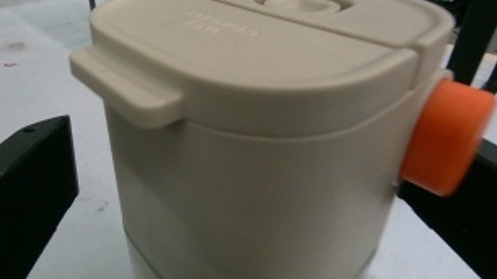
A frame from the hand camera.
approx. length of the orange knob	0.017 meters
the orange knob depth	0.052 meters
